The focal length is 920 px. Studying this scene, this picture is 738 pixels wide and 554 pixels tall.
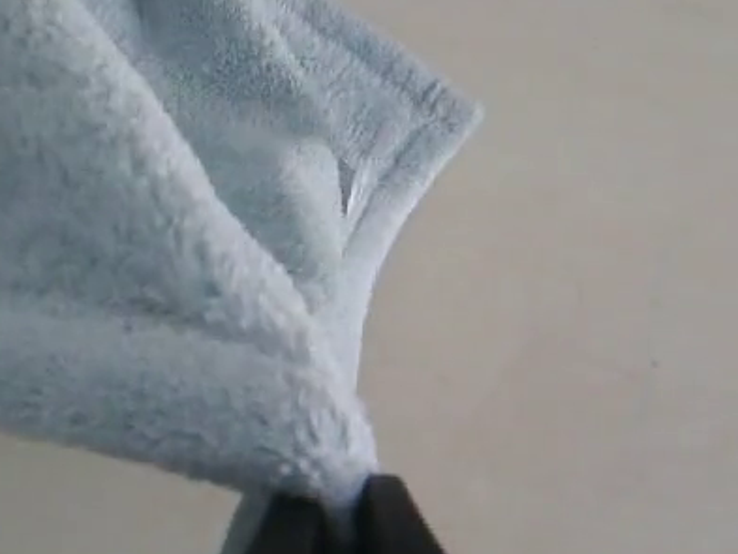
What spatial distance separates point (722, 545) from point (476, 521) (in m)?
0.109

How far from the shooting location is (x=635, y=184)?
1.389 ft

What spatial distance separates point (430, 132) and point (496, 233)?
2.10 inches

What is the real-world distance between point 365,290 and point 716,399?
0.164m

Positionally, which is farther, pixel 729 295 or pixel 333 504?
pixel 729 295

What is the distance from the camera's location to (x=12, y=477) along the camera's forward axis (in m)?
0.360

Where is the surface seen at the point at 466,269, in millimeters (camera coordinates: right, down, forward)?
(42, -3, 404)

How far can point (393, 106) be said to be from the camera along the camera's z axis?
0.407m

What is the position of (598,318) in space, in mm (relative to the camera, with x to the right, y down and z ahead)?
(101, 18, 410)

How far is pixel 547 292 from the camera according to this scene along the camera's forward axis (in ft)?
1.340

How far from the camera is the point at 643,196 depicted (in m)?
0.423

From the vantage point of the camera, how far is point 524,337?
40.3cm

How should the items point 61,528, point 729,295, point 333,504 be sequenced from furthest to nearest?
point 729,295 > point 61,528 > point 333,504

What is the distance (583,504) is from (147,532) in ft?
0.597

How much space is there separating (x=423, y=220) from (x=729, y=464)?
171 millimetres

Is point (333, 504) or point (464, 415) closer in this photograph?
point (333, 504)

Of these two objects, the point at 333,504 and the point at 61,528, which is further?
the point at 61,528

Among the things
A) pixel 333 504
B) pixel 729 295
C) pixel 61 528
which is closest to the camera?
pixel 333 504

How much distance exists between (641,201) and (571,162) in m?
0.036

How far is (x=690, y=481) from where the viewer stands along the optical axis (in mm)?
405

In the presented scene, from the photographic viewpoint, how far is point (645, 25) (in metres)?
0.438

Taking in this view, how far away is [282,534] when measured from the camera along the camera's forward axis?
0.097 metres

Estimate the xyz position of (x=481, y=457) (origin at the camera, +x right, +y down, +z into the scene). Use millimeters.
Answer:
(48, 76, 391)
